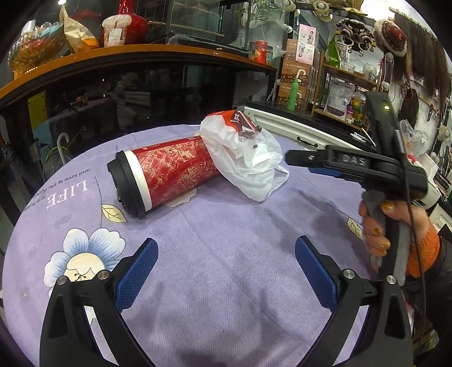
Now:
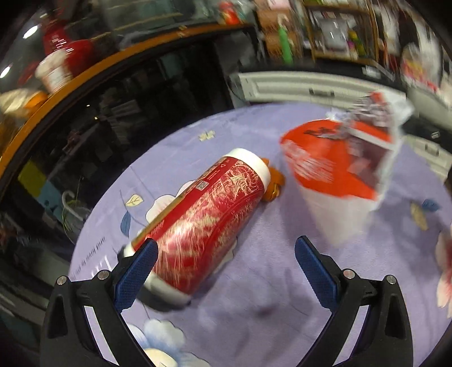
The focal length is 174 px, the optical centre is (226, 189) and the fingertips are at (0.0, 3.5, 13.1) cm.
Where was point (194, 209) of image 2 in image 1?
[182, 145]
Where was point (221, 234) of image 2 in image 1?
[191, 167]
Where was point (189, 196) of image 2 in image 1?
[182, 142]
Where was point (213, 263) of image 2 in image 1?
[178, 185]
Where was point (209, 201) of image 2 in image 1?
[192, 145]
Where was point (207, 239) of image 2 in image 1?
[182, 163]
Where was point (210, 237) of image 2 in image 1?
[184, 164]
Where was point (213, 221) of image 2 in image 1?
[190, 156]
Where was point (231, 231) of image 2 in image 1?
[197, 171]
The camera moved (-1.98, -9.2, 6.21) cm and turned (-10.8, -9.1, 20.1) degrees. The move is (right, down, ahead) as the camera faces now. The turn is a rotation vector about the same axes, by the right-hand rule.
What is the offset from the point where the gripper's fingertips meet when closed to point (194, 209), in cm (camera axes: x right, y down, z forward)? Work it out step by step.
In image 1: (182, 145)
Lens distortion: small
Corrected for the turn = (182, 145) rotated by (10.8, 9.1, -20.1) degrees = (190, 125)
Shift in y = 125 - 209 = -84 px
Pixels from centre = 125 - 189 = -64 px
Depth = (focal length × move down - pixels from centre × move ahead) / shift = (174 × (-9.2) - (-64) × 6.21) / (-84) = (-1600.8 - (-397.44)) / (-84) = -1203.36 / (-84) = 14.3 cm
Right of the camera = (x - centre x) × depth / focal length = (194 - 226) × 14.3 / 174 = -2.6 cm
Down from the camera = (y - centre y) × depth / focal length = (209 - 189) × 14.3 / 174 = 1.6 cm
Offset = (right, down, depth) - fingertips = (-2.6, 1.6, 14.3) - (0.0, 3.5, 13.1) = (-2.6, -1.9, 1.2) cm
Would the fingertips close on that exact spot? no
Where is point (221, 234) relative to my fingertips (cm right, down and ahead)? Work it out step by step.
In image 1: (191, 167)
Lens distortion: small
Corrected for the turn = (191, 167) rotated by (10.8, 9.1, -20.1) degrees = (207, 143)
Shift in y = 143 - 234 = -91 px
Pixels from centre = 143 - 189 = -46 px
Depth = (focal length × move down - pixels from centre × move ahead) / shift = (174 × (-9.2) - (-46) × 6.21) / (-91) = (-1600.8 - (-285.66)) / (-91) = -1315.14 / (-91) = 14.5 cm
Right of the camera = (x - centre x) × depth / focal length = (221 - 226) × 14.5 / 174 = -0.4 cm
Down from the camera = (y - centre y) × depth / focal length = (234 - 189) × 14.5 / 174 = 3.8 cm
Offset = (right, down, depth) - fingertips = (-0.4, 3.8, 14.5) - (0.0, 3.5, 13.1) = (-0.4, 0.3, 1.4) cm
Would the fingertips close on that exact spot? maybe
